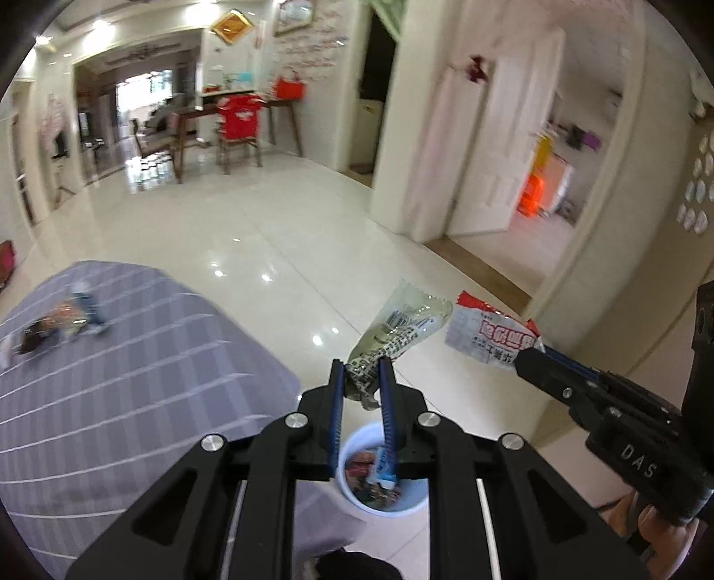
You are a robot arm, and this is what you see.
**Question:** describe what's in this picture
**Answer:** A black gripper holds a crumpled clear wrapper above a round bin of trash on a shiny tiled floor, with a cloth-covered table on the left and a second gripper arm holding a red and white wrapper on the right.

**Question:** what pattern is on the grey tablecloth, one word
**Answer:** Striped

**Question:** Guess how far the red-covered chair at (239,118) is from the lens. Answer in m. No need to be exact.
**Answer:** 1.9 metres

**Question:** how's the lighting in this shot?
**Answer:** Bright indoor lighting, with glare on the floor

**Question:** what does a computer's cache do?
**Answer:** It keeps frequently used data close at hand so it can be accessed faster.

